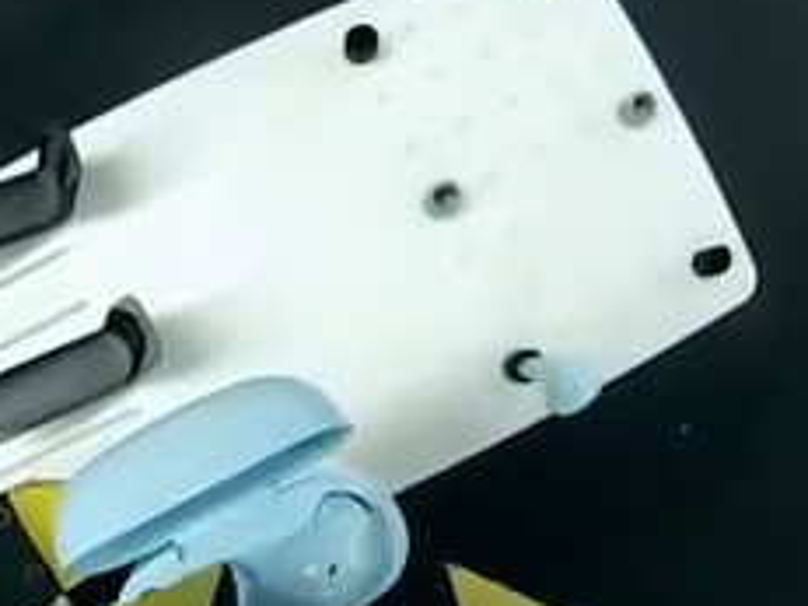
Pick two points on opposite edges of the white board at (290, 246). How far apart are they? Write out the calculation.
Real span ≈ 15.7 cm
Edge pixels: (207, 68), (404, 487)
Span in the image = √((404 - 207)² + (487 - 68)²) = 463 px
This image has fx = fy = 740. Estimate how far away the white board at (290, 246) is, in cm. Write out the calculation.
Distance from the camera = focal length × real span / span in the image = 740 × 15.7 / 463 = 25.1 cm
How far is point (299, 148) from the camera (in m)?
0.243
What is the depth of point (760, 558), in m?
0.244
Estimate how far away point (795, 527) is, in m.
0.245
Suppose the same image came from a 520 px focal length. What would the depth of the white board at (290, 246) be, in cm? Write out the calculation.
Distance from the camera = focal length × real span / span in the image = 520 × 15.7 / 463 = 17.6 cm
